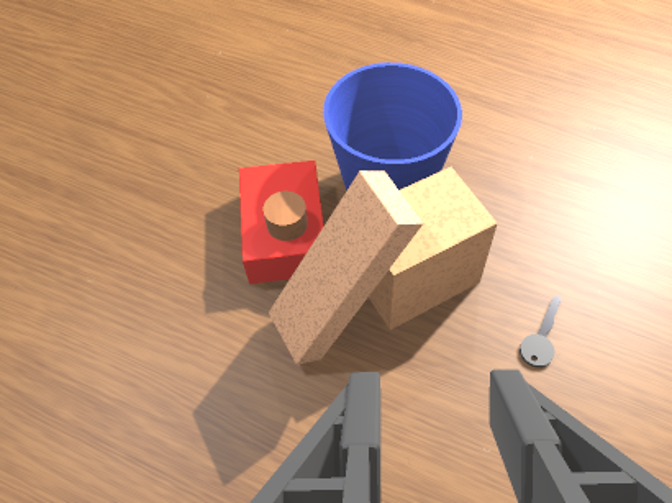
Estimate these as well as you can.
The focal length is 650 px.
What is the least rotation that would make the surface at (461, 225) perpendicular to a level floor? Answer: 90°.
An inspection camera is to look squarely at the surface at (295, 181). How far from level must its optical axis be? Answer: 90°.
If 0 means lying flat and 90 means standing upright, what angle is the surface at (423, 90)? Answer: 80°.
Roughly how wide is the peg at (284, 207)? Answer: 0.026 meters.
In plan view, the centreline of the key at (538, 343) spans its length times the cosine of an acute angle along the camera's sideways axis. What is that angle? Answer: 51°.
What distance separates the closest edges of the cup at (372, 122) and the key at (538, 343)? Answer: 0.108 meters.
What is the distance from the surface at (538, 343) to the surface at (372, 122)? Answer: 0.190 meters.
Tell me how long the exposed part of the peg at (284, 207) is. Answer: 0.018 meters.
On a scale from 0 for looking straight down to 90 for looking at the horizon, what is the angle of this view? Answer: 32°.
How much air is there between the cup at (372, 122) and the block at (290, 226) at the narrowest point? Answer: 0.016 meters.
